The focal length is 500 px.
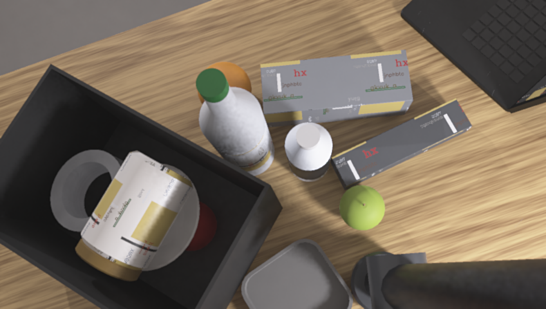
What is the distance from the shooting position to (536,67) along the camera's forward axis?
2.469 ft

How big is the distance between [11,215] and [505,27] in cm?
76.7

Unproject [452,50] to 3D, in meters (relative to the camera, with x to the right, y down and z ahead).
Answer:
(0.277, -0.161, 0.769)

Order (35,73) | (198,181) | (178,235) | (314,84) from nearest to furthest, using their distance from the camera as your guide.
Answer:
(178,235)
(314,84)
(198,181)
(35,73)

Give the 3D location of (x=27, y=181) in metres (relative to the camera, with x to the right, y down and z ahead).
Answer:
(-0.322, 0.036, 0.651)

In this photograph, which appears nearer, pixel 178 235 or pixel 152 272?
pixel 178 235

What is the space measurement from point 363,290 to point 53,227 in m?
0.467

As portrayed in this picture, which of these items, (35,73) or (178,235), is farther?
(35,73)

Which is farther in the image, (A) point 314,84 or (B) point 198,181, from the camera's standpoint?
(B) point 198,181

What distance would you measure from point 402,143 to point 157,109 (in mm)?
385

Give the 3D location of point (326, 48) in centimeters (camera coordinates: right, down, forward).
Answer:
(8.5, -17.0, 79.9)

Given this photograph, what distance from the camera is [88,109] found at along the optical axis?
2.291 feet

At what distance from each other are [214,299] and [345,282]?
22.6cm

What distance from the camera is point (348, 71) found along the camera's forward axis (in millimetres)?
714

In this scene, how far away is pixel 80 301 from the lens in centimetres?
74.3

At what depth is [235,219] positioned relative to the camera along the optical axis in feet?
2.454

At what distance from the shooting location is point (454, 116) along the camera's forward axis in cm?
72.0

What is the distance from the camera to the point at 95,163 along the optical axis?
664 mm

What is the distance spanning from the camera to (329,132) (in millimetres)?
769

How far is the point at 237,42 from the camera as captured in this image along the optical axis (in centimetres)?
81.4

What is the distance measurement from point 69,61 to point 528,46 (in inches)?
28.88

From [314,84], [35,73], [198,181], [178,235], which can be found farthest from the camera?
[35,73]

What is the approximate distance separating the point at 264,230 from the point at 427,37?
396mm
